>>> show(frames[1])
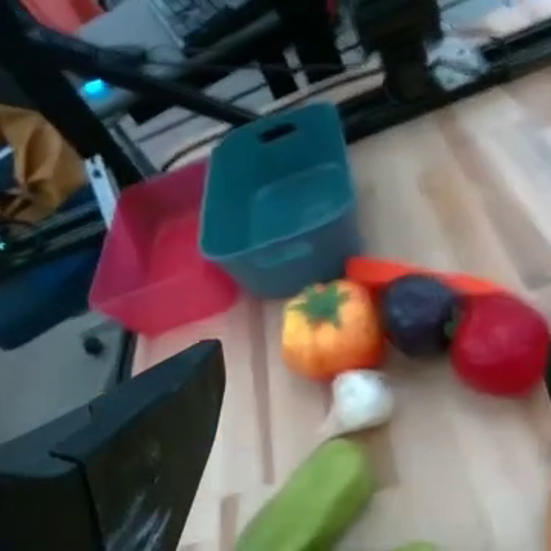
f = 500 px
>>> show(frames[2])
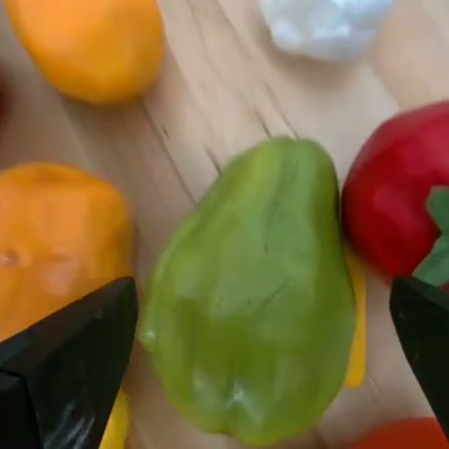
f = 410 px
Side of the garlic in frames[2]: right.
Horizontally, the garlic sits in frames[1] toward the right.
